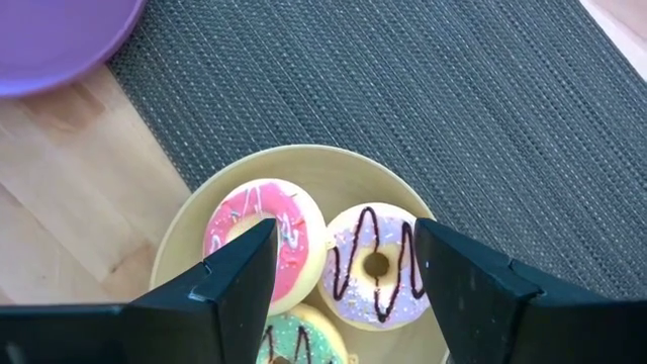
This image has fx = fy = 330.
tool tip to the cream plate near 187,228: 5.8 inches
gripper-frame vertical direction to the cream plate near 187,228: down
